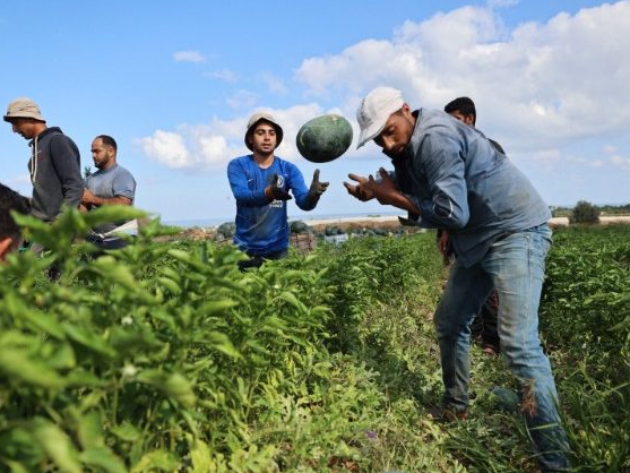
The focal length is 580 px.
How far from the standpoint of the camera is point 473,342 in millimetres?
5515

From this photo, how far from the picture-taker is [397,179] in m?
3.50

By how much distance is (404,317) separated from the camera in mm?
6214

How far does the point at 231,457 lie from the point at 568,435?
1.69 meters

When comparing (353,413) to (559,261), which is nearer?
(353,413)

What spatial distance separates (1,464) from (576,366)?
4417 millimetres

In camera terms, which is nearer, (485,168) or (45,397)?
(45,397)

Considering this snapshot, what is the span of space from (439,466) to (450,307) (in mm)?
904

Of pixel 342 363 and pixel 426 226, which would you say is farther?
pixel 342 363

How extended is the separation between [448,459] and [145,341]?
229cm

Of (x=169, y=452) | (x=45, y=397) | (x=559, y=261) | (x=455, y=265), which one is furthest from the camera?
(x=559, y=261)

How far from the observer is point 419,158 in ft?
10.0

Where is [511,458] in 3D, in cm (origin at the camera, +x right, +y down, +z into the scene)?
(107, 121, 322)

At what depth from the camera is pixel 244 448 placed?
8.71 ft

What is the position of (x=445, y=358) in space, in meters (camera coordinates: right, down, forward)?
(0.80, 0.75, 3.61)

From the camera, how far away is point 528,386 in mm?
2867

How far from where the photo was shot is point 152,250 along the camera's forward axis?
188cm

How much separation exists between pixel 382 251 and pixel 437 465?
339 cm

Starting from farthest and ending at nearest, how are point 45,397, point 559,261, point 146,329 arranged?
point 559,261, point 146,329, point 45,397

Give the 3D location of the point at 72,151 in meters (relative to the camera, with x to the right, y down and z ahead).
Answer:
(-2.08, -0.73, 4.87)

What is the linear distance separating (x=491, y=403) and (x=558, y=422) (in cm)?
102

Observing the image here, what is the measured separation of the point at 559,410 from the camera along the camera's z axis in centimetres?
289

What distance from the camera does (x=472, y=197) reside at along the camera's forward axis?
10.2ft
